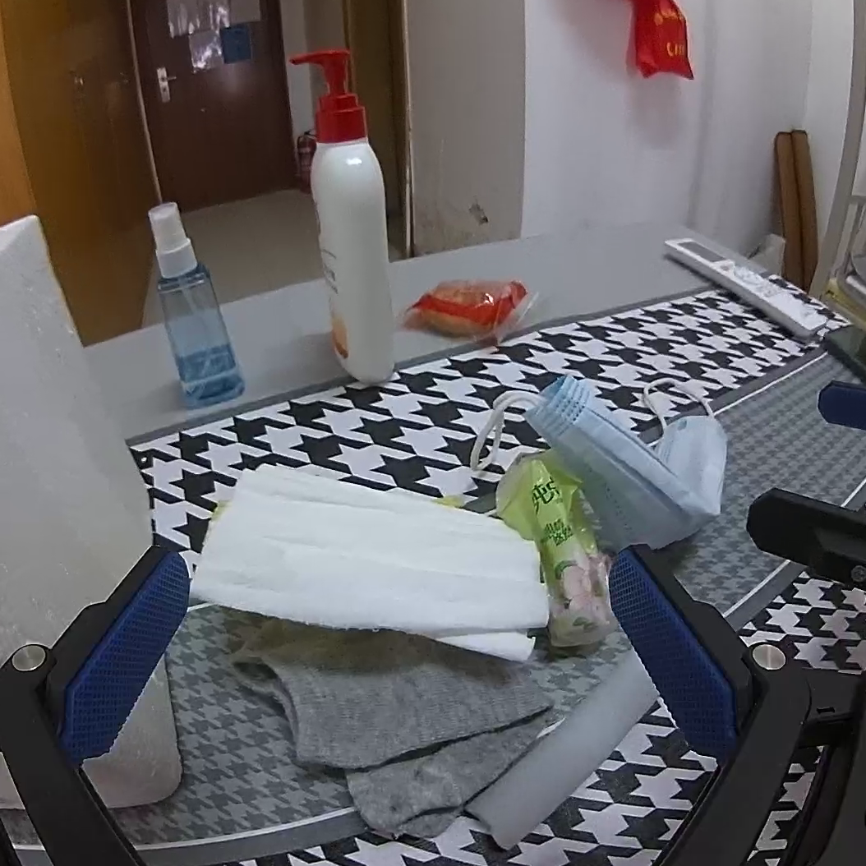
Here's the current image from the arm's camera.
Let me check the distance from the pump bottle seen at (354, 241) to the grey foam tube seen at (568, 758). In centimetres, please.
Close to 25.6 centimeters.
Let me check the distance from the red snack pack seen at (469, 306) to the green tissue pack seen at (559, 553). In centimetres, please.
Close to 21.1 centimeters.
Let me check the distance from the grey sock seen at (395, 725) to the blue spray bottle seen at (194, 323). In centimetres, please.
Close to 24.0 centimeters.
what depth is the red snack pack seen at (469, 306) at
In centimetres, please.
Close to 34.7 centimeters.
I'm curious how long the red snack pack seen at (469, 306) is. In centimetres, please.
I make the red snack pack seen at (469, 306) about 8.6 centimeters.
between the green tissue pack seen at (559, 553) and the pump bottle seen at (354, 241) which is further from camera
The pump bottle, it's more distant.
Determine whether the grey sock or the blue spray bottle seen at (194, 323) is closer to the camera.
Should be the grey sock.
